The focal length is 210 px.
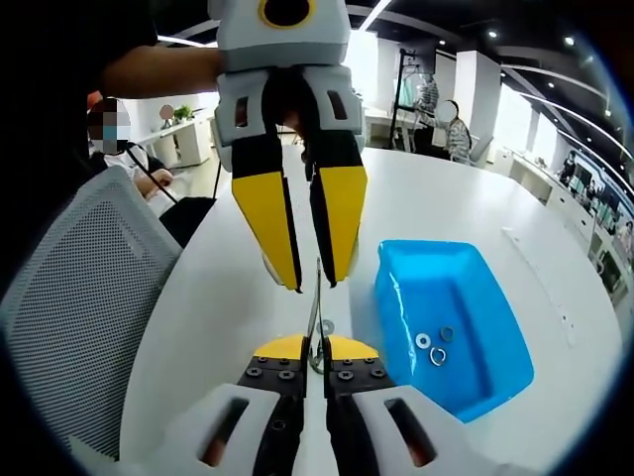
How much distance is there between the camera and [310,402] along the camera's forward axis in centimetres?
12.4

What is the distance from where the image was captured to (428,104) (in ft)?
4.836

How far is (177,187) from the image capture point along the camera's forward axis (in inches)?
31.81

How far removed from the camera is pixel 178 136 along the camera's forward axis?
237.2 cm

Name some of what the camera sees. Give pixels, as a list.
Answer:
- thin metal tweezers (314,307)

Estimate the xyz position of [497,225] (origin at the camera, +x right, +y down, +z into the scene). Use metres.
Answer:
(0.378, -0.035, 0.320)

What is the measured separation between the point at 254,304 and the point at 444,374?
19.1cm

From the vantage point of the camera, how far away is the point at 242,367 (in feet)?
0.467

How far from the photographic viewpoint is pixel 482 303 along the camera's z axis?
15.8cm

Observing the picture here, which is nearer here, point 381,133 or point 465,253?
point 465,253

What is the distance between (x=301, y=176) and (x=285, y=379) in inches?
16.40

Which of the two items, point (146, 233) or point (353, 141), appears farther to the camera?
point (146, 233)

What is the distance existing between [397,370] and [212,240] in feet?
0.873

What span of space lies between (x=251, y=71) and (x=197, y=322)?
21.2cm

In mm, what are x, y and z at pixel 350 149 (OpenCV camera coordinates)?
(14, -42, 87)

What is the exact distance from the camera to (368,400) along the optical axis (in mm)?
51

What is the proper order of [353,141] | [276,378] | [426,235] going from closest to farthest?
[276,378] < [353,141] < [426,235]

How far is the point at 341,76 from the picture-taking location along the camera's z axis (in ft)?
0.318
